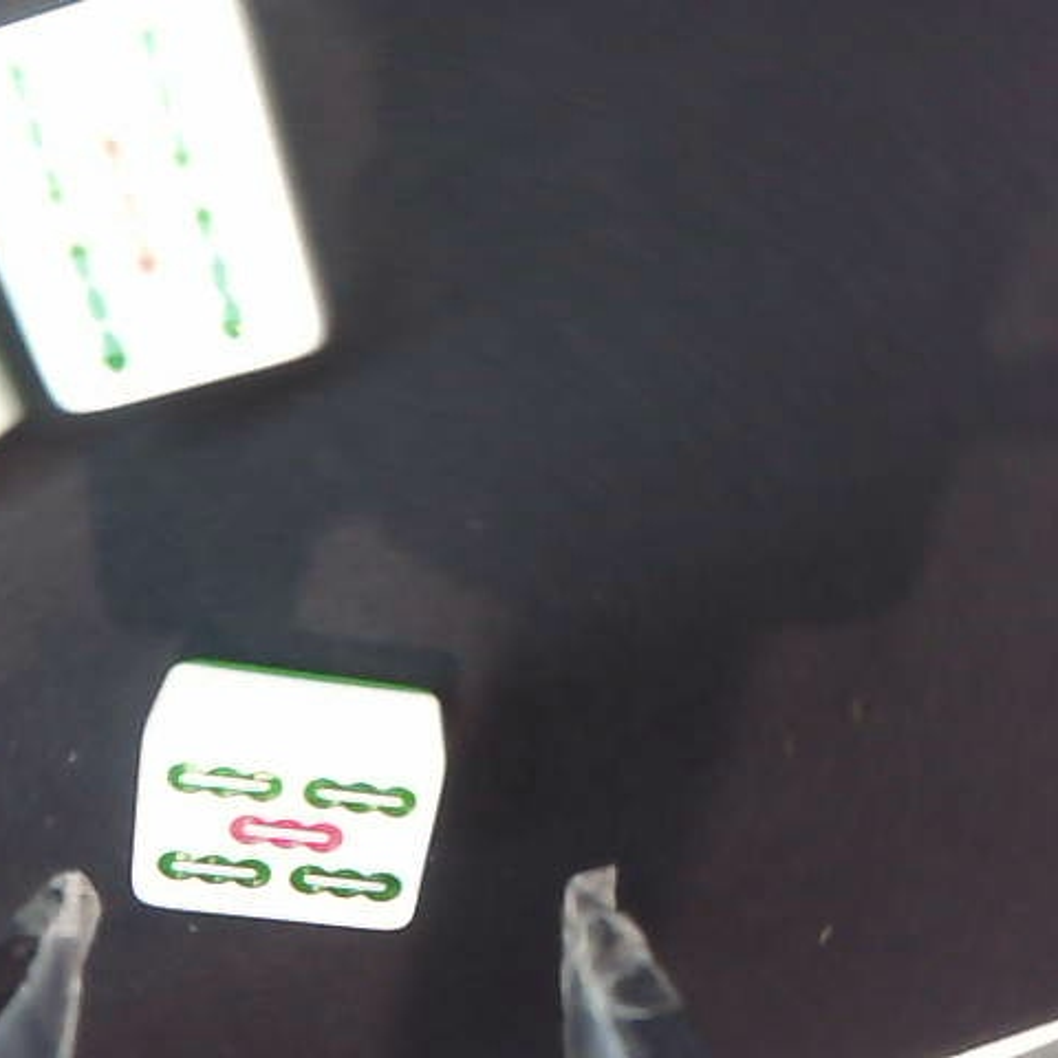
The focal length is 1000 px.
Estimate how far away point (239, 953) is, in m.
0.186
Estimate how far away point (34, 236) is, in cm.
12.0
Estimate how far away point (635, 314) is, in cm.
14.6
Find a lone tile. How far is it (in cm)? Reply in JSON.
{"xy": [292, 794], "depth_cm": 14.8}
